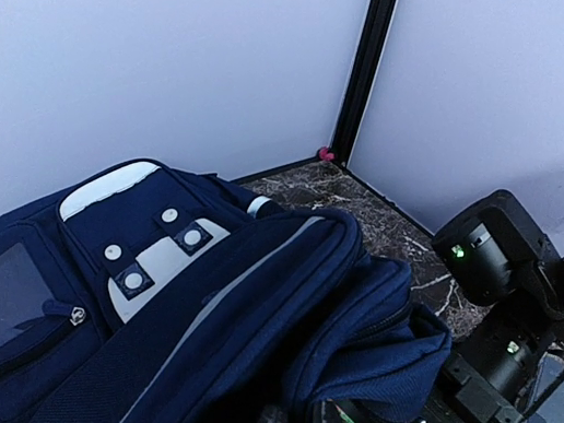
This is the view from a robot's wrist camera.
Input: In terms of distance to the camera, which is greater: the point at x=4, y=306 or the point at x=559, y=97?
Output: the point at x=559, y=97
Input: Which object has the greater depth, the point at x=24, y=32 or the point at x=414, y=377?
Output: the point at x=24, y=32
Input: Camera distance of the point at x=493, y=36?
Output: 0.433 metres
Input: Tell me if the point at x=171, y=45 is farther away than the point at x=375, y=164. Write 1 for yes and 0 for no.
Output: 0
